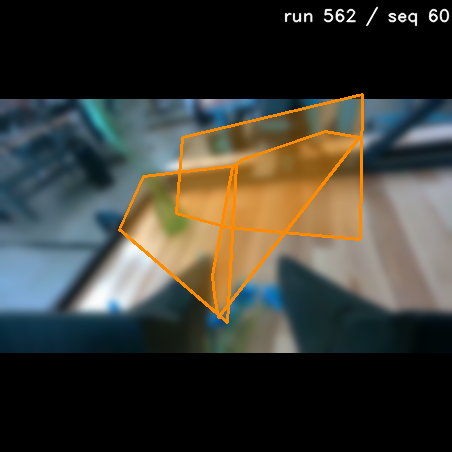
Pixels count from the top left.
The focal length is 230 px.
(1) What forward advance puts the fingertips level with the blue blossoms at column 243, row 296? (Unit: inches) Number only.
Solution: 6.5
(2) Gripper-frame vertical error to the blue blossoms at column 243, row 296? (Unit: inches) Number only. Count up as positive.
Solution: -5.5
